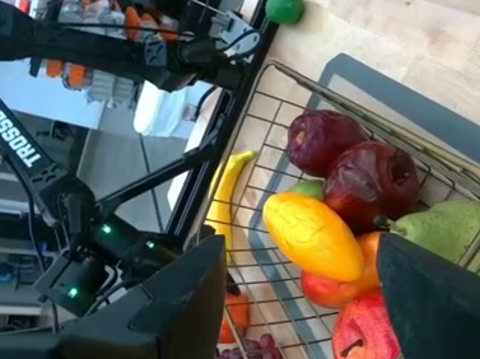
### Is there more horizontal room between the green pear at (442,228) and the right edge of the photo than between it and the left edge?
no

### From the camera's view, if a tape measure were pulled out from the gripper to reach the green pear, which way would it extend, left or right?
right

